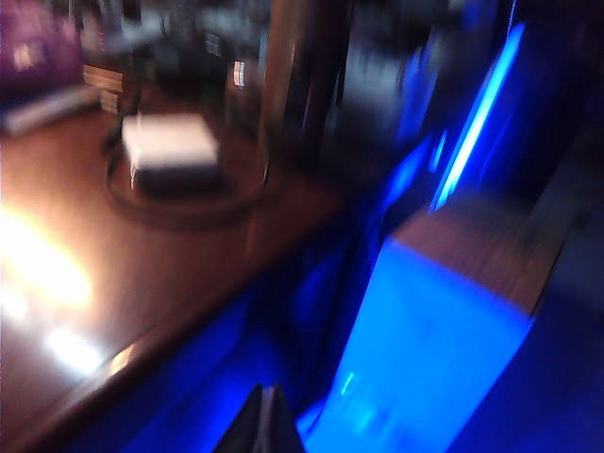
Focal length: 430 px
Prompt: Is distance camera to the point at 218,316 smaller than 21 cm? True or false?
Response: False.

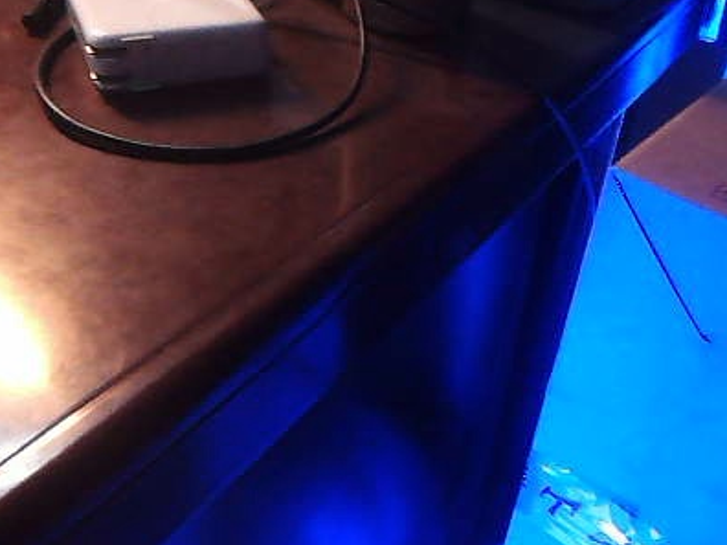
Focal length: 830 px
Prompt: Is distance camera to the point at 625,283 smaller than 20 cm? True or false?
Response: False.

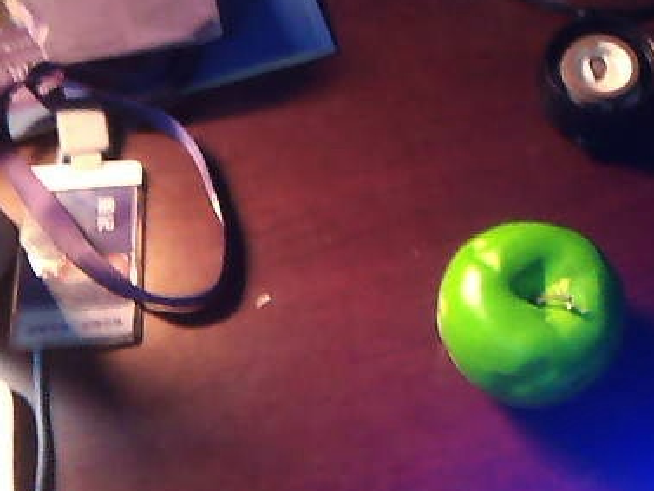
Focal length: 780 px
Prompt: Is distance camera to the point at 120,332 smaller than 54 cm? True or false?
Response: True.

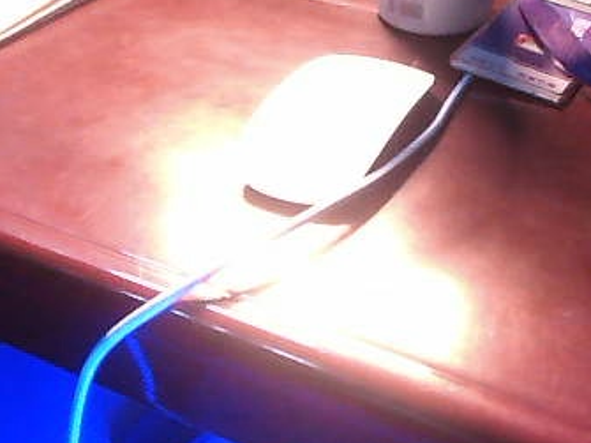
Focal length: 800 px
Prompt: Is distance camera to the point at 482,300 smaller than 50 cm? True or false?
Response: True.

